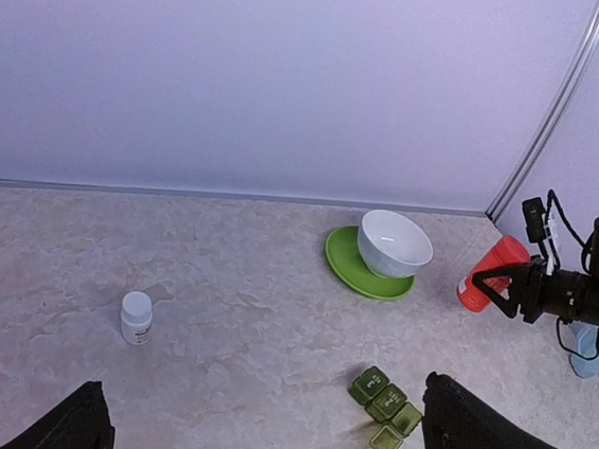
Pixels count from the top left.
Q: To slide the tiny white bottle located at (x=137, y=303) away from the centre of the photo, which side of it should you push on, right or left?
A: right
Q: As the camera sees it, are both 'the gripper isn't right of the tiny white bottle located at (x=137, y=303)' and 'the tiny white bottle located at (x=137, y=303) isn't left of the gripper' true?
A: no
